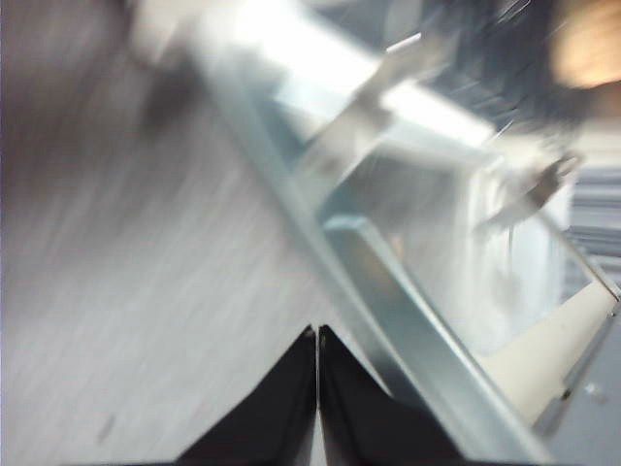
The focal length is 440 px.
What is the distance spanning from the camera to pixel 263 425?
75mm

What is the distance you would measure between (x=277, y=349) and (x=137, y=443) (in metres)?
0.081

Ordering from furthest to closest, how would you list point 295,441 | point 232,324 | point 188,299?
point 232,324 → point 188,299 → point 295,441

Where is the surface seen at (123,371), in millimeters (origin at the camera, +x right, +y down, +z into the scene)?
(-75, 53, 170)

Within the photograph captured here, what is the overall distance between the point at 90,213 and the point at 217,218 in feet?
0.181

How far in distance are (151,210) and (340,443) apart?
123 millimetres

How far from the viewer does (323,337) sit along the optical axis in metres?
0.111

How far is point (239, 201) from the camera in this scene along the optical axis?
0.206m

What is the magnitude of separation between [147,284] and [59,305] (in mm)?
32

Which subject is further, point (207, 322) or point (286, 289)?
point (286, 289)

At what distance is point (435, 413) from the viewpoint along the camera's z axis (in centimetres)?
9.3

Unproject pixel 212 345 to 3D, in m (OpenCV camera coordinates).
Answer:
(-0.048, 0.051, 0.202)

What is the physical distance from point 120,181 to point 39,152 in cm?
2.7

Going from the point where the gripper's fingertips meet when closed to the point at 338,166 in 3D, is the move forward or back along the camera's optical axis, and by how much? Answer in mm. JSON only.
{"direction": "forward", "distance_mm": 27}

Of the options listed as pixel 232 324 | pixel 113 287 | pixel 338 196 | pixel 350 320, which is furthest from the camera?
pixel 232 324

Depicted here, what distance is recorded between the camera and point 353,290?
0.357ft

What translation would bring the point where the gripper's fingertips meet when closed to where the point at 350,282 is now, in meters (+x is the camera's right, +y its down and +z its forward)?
(0.007, -0.017, -0.013)

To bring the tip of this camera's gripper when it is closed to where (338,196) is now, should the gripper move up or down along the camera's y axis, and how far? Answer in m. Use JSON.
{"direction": "up", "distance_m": 0.041}

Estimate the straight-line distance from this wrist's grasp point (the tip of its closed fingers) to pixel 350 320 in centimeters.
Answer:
2.1

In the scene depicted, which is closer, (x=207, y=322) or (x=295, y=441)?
(x=295, y=441)

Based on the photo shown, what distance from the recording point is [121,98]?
0.157 m

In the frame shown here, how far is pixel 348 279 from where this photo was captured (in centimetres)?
11.1

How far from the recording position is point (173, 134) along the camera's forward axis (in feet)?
0.574

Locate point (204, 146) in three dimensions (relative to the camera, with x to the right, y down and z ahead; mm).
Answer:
(-48, -37, 187)

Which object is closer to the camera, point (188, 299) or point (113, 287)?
point (113, 287)

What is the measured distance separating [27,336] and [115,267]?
35 millimetres

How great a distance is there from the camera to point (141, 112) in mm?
163
